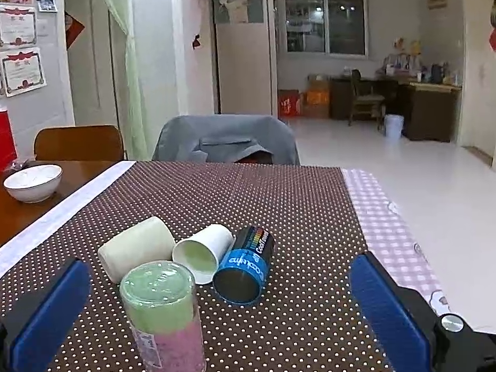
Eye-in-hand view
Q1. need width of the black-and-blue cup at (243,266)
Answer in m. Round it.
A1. 0.06 m, roughly.

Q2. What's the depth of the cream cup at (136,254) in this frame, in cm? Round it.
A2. 45 cm or so.

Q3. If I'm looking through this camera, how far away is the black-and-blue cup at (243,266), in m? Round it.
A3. It's roughly 0.40 m from the lens.

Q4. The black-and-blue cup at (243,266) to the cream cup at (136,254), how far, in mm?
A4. Somewhere around 159 mm.

